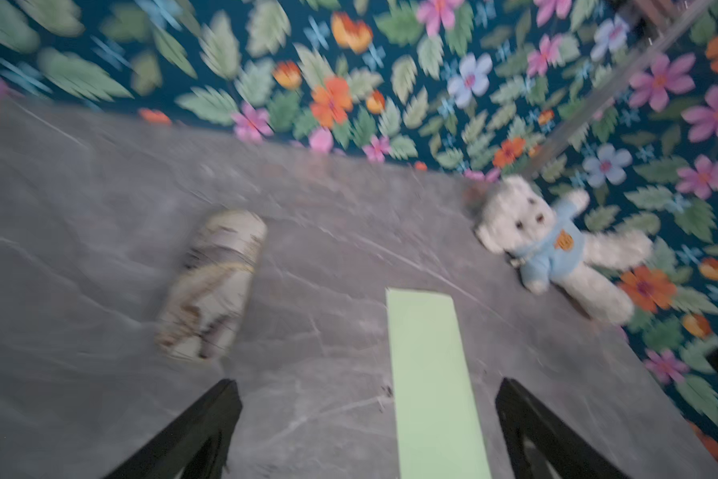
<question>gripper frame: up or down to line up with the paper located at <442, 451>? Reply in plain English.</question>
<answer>To aim directly at the paper located at <442, 451>, the end effector must shift, in its own frame, down.</answer>
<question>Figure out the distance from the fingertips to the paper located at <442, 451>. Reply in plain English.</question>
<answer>The gap between the jaw tips and the paper located at <442, 451> is about 25.5cm.</answer>
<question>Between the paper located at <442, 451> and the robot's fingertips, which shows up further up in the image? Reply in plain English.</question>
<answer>The robot's fingertips are further up in the image.</answer>
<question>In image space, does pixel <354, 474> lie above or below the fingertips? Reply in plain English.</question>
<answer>Pixel <354, 474> appears below the fingertips in the picture.</answer>
